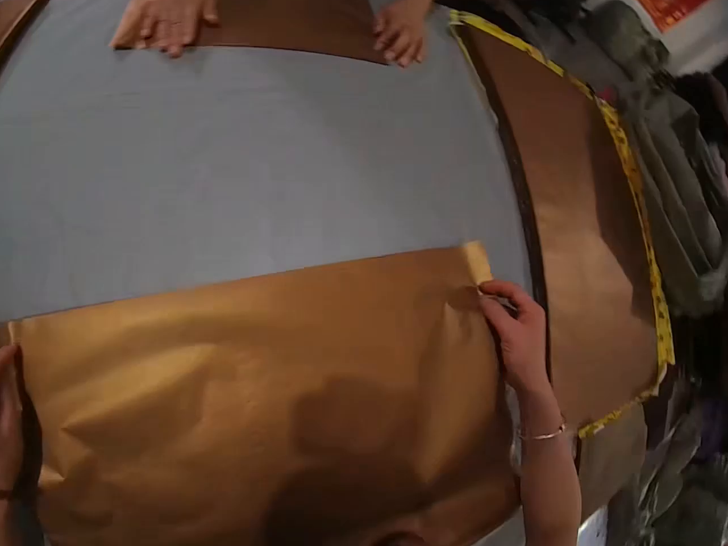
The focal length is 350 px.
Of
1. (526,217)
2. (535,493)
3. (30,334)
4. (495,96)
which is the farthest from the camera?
(495,96)

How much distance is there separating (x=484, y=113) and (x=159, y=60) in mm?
433

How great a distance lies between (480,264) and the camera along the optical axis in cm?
37.1

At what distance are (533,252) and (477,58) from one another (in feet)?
1.132

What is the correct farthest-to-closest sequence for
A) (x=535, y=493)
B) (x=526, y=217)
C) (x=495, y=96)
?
(x=495, y=96), (x=526, y=217), (x=535, y=493)

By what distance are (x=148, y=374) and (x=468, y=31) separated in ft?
2.294

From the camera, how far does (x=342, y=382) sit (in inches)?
11.44

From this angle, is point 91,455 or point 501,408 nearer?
point 91,455

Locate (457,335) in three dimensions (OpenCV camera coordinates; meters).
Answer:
(0.098, 0.062, 0.347)

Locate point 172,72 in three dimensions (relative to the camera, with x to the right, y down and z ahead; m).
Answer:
(-0.195, -0.223, 0.290)

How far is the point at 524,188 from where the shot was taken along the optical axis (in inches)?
17.41

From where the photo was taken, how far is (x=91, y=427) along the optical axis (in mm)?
197

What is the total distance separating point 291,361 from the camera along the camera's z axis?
278 mm

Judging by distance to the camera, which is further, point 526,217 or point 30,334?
point 526,217

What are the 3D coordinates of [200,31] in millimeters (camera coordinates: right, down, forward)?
(-180, -298, 312)

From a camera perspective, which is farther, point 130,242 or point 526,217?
point 526,217

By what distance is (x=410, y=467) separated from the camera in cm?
29.9

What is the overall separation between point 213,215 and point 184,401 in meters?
0.163

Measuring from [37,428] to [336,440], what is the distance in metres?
0.266

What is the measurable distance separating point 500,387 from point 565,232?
0.250 m

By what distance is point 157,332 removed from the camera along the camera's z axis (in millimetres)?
239

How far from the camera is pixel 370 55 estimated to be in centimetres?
41.0

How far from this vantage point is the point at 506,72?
1.710ft
